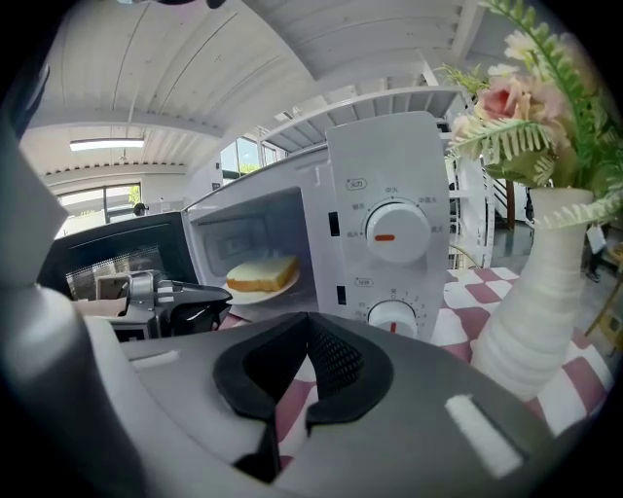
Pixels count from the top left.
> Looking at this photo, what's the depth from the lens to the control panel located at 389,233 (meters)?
about 0.078 metres
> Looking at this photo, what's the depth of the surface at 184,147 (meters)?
about 2.239 metres
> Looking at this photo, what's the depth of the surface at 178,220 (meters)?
about 0.253 metres
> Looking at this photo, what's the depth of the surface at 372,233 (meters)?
about 0.083 metres
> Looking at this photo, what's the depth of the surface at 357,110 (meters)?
about 1.001 metres
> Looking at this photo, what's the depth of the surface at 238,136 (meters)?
about 2.183 metres
